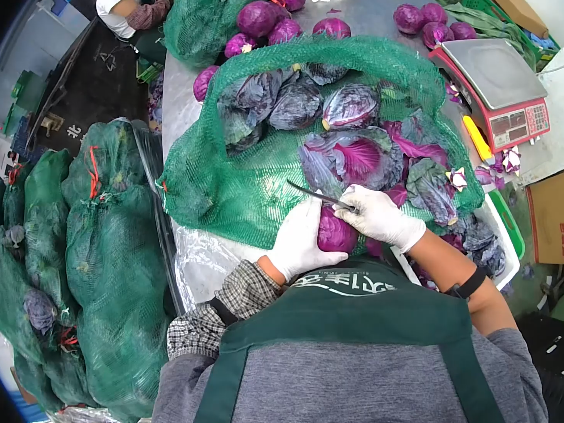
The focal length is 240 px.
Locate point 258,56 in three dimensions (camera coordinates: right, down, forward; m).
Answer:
(-0.054, -0.274, 0.357)

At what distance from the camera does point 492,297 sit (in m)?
0.206

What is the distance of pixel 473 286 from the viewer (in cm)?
24.0

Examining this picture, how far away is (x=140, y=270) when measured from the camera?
501mm

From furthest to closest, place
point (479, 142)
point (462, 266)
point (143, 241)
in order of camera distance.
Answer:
1. point (143, 241)
2. point (479, 142)
3. point (462, 266)

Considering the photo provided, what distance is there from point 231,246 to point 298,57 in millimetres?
418

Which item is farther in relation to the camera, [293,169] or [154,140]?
[154,140]

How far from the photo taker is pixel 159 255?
1.892ft

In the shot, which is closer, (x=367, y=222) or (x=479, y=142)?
(x=367, y=222)

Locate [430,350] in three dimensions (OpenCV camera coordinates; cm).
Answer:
(11.6, 11.6, 14.0)

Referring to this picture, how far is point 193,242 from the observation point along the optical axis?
0.570 m

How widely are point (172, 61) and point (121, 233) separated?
2.315 ft

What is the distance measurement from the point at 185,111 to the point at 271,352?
722 millimetres

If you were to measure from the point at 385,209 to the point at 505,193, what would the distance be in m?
1.501

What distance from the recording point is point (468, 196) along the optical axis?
0.404 metres

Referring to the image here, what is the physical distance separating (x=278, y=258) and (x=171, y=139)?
0.538 metres

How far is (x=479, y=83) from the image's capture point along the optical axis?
0.333 m

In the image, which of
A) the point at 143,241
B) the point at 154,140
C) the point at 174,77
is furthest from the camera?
the point at 154,140

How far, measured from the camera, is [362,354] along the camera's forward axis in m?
0.159

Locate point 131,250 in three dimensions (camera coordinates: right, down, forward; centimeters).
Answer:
(-39.1, 9.6, 51.0)

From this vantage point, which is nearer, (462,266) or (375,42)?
(462,266)

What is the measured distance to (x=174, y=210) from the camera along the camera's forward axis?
1.664 feet

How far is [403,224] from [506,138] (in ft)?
1.343
